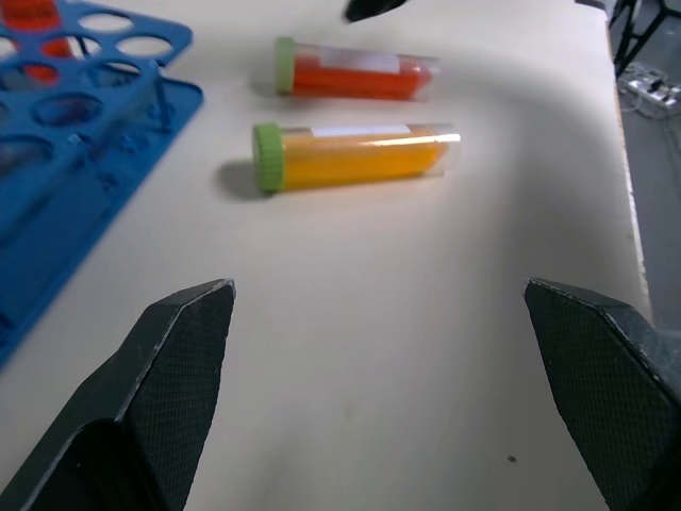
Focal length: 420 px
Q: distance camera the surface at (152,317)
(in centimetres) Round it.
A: The surface at (152,317) sits about 7 cm away.
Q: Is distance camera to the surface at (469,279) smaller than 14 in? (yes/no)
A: yes
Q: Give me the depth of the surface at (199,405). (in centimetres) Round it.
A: Looks like 8 cm.
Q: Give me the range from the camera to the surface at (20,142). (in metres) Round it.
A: Approximately 0.17 m.
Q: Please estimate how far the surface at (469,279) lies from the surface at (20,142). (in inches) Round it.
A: About 8 in.
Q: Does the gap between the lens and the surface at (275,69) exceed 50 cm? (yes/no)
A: no
